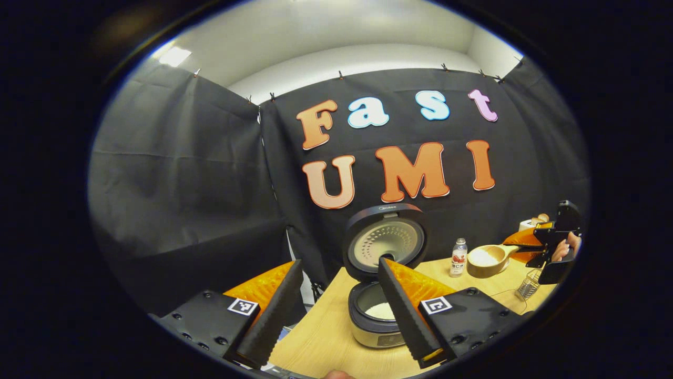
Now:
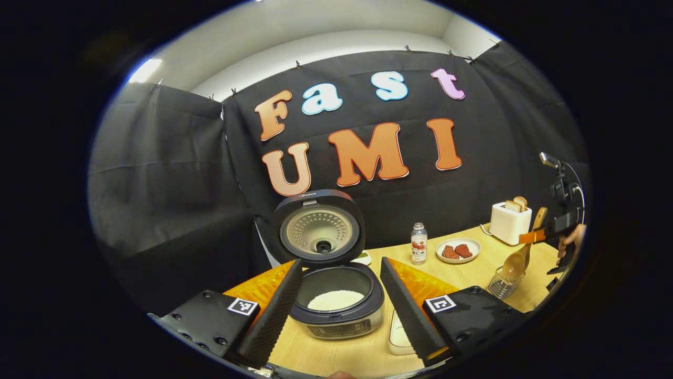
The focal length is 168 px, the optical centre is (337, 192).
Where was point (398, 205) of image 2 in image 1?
[437, 221]
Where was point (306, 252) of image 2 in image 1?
[365, 265]
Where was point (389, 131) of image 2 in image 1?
[434, 151]
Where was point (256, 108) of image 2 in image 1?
[298, 115]
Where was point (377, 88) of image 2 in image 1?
[422, 107]
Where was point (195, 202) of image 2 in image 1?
[228, 206]
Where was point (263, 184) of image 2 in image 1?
[299, 194]
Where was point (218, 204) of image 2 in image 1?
[252, 210]
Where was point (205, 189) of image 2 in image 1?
[239, 193]
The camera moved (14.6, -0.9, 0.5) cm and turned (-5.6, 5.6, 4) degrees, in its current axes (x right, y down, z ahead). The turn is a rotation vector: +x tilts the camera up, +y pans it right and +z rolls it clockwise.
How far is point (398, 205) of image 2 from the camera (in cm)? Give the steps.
In image 1: (437, 221)
Lens distortion: too large to triangulate
Depth by eye ≈ 81.0 cm
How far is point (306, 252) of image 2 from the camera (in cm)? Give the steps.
In image 1: (365, 265)
Lens distortion: too large to triangulate
Depth by eye ≈ 45.3 cm
